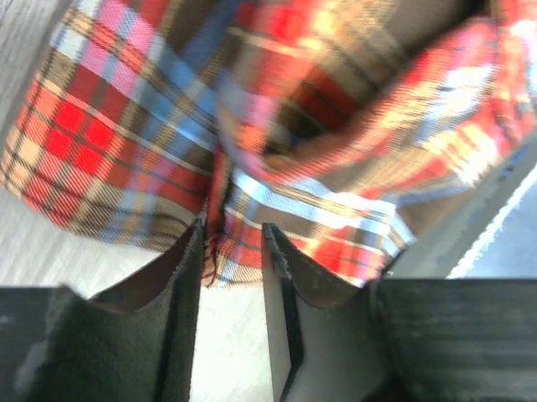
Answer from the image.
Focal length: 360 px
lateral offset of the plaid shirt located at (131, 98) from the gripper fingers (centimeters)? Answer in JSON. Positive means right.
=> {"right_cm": -3.2}
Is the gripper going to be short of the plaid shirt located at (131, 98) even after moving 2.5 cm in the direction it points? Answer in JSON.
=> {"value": false}
